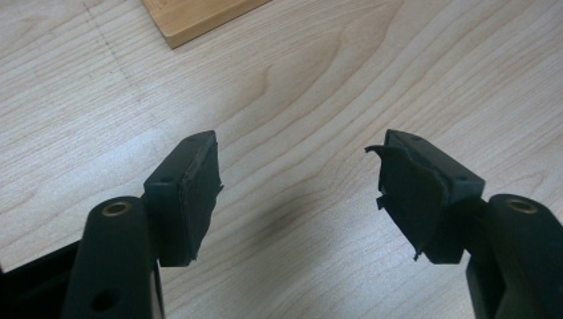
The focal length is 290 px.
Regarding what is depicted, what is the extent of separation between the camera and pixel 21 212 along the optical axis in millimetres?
138

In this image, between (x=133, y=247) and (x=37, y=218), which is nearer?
(x=133, y=247)

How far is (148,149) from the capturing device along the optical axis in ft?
0.489

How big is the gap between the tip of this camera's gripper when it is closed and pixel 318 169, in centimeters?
4.8

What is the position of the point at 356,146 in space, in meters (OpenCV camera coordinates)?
(0.041, -0.007, 0.156)

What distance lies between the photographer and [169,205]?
0.245 feet

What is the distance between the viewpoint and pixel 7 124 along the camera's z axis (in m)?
0.148

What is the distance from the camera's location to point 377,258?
0.468 feet

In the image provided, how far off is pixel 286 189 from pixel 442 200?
8.4 cm

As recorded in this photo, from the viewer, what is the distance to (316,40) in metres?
0.172

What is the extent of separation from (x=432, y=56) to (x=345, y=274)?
0.450 ft

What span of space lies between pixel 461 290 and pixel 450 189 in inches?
3.92

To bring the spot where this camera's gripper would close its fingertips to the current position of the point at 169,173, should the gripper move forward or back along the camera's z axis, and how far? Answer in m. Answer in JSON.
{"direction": "back", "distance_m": 0.030}

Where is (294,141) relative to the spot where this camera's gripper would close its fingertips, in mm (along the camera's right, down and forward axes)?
(2, -5, 47)

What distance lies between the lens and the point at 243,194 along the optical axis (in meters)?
0.146

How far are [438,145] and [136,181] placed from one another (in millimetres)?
163

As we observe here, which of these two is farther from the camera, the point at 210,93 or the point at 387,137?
the point at 210,93

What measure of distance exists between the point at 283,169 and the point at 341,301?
7.0 cm

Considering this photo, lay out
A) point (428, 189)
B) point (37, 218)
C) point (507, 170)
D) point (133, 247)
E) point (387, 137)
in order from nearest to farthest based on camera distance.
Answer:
point (133, 247) → point (428, 189) → point (387, 137) → point (37, 218) → point (507, 170)

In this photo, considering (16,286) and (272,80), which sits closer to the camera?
(16,286)

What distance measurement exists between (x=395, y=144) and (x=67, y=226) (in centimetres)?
15.2

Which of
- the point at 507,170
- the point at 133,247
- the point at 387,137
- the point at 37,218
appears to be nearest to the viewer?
the point at 133,247

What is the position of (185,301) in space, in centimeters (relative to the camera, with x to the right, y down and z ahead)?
(-4.5, 6.5, 13.2)

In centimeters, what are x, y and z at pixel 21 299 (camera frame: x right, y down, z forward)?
(-5.4, 2.9, 6.0)

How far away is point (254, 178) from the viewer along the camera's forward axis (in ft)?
0.488

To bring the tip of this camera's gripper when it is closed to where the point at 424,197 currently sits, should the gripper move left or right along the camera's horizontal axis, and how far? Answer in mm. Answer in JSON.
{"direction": "right", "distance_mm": 36}

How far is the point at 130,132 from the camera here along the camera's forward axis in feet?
0.494
